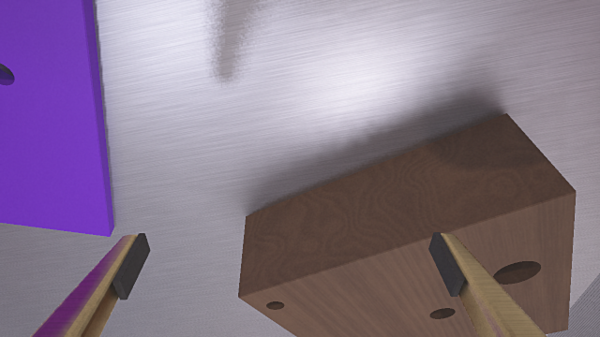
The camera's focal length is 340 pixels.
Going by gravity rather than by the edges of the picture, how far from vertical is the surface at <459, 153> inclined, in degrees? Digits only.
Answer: 0
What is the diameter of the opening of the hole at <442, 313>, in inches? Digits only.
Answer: 0.7
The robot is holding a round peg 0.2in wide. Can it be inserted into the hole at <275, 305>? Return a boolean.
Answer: true
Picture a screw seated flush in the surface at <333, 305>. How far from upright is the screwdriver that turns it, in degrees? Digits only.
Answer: 0
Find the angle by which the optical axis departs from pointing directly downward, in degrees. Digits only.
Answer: 43
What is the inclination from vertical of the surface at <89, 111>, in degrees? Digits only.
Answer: 89
